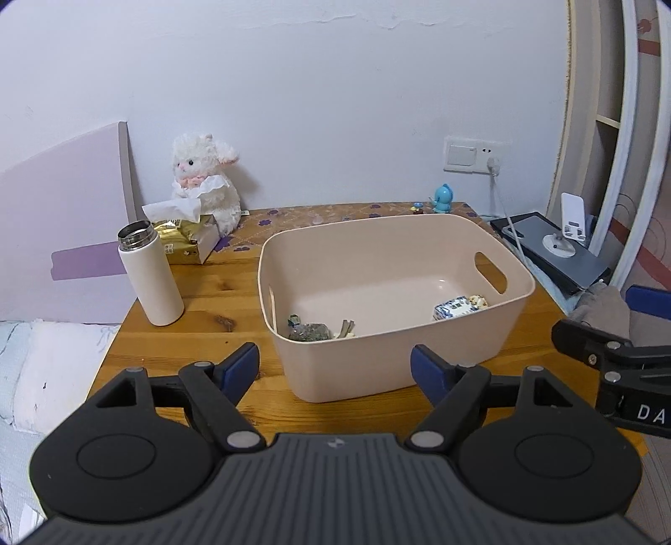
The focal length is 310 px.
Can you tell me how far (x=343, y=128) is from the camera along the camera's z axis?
0.663 m

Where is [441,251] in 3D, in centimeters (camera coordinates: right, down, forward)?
(16.3, -3.5, 46.8)

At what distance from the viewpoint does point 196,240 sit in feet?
1.766

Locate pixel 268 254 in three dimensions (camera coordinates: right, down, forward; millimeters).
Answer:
(-84, -24, 379)

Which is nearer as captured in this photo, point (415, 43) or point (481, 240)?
point (481, 240)

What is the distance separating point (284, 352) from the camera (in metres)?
0.268

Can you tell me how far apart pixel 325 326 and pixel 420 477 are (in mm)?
347

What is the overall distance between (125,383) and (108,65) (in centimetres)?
82.3

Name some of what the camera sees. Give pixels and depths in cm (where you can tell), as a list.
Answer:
- matte white cylindrical bottle [150,280]: 37.8 cm
- small blue figurine [443,198]: 70.0 cm
- gold foil tissue box [185,241]: 54.4 cm
- blue-and-white packet [453,308]
- dark green pouch [308,332]: 38.8 cm
- fluffy white plush [206,182]: 58.4 cm

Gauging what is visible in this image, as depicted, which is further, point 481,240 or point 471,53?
point 471,53

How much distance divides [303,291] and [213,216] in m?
0.292

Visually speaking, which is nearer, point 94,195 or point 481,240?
point 481,240

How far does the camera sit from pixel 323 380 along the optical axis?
28.5 cm

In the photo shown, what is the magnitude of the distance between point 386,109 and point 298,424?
0.654 meters

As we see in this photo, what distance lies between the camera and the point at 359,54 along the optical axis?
562 mm

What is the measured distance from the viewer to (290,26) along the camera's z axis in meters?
0.510

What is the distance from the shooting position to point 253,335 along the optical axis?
16.38 inches

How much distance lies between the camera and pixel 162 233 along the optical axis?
1.806 feet
